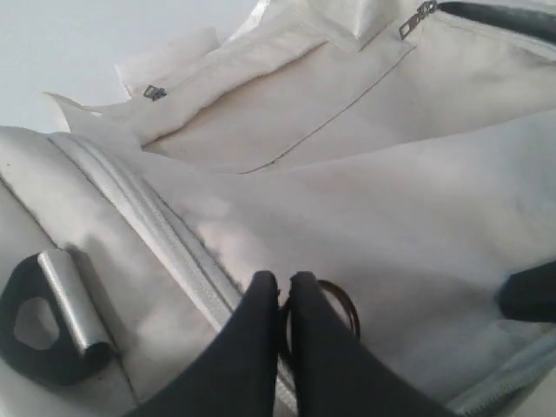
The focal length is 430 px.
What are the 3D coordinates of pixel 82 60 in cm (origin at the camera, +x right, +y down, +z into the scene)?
(-21.0, -13.9, 46.6)

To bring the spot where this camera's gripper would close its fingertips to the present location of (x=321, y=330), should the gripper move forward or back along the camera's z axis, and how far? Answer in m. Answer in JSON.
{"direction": "back", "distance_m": 0.035}

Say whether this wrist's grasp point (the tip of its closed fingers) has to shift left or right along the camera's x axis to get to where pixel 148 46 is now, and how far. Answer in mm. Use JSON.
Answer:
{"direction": "left", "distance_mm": 144}

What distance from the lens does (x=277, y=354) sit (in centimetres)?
10.5

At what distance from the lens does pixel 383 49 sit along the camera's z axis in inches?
14.81

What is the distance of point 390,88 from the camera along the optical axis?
1.156ft

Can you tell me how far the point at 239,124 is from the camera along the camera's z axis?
0.35 m

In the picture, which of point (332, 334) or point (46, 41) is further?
point (46, 41)

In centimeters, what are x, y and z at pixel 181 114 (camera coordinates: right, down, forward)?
(-7.9, -6.2, 35.6)

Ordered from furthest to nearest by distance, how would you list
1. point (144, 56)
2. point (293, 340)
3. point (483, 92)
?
1. point (144, 56)
2. point (483, 92)
3. point (293, 340)

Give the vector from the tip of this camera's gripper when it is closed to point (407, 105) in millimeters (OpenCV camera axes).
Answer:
(102, -98, 220)

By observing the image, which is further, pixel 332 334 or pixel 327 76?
pixel 327 76

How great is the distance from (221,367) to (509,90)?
30.8 centimetres

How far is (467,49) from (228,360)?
0.33 m

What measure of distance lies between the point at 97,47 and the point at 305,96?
0.863 ft

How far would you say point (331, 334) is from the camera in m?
0.08

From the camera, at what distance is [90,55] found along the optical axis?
470 millimetres

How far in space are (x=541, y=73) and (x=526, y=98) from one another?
0.073 feet

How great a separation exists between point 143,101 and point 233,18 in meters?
0.18

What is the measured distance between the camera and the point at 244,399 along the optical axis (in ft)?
0.20

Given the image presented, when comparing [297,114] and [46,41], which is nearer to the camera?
[297,114]

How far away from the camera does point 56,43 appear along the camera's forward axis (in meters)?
0.48

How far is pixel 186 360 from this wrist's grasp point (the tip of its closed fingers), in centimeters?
6.7

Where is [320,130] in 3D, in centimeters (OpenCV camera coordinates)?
(3.4, -4.6, 33.3)

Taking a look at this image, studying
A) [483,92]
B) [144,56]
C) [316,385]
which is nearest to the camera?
[316,385]

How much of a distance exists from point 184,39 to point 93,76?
10.6cm

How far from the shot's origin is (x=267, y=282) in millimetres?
106
